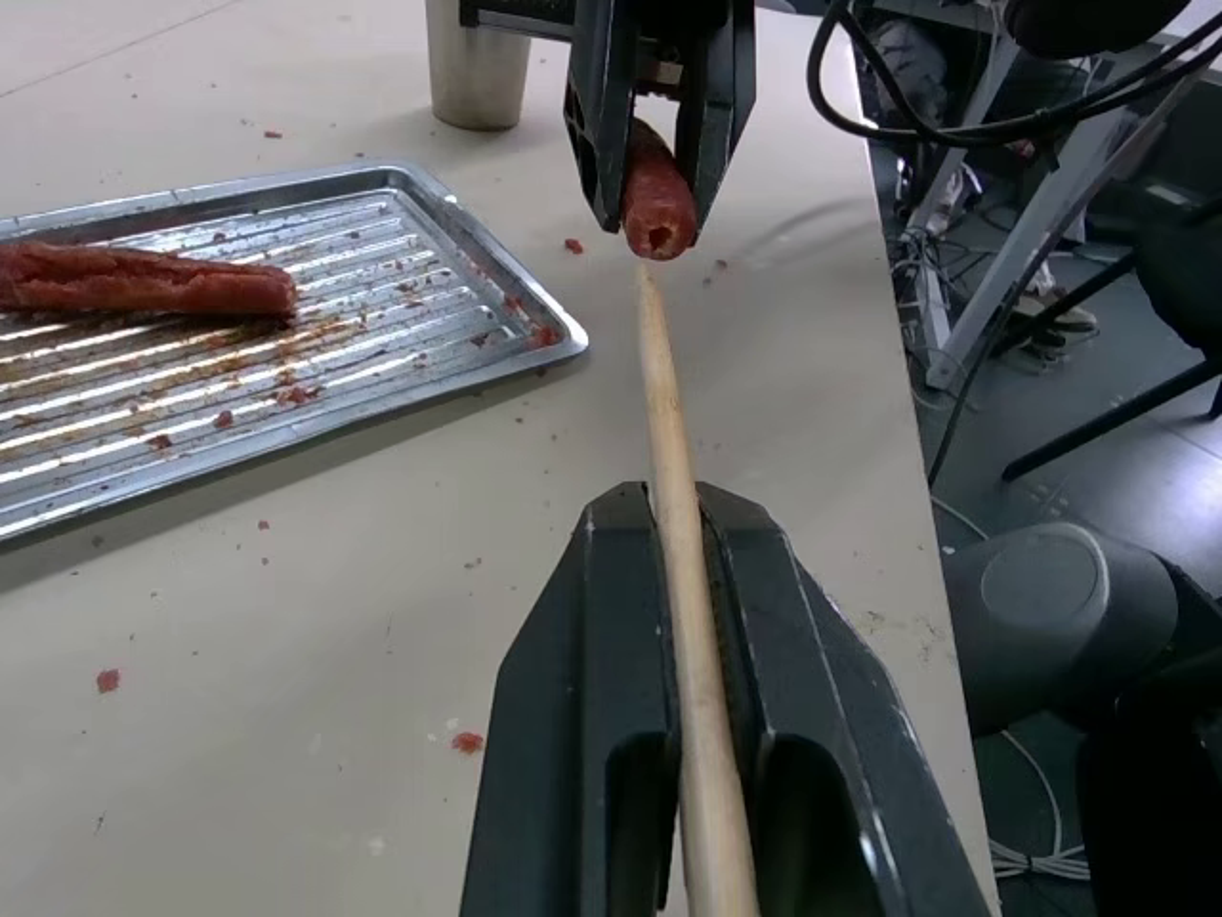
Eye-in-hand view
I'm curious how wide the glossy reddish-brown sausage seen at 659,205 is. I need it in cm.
1.4 cm.
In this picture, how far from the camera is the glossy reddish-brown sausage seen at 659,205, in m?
0.162 m.
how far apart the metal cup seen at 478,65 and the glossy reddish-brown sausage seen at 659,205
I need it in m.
0.264 m.
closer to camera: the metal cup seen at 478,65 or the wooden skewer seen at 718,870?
The wooden skewer.
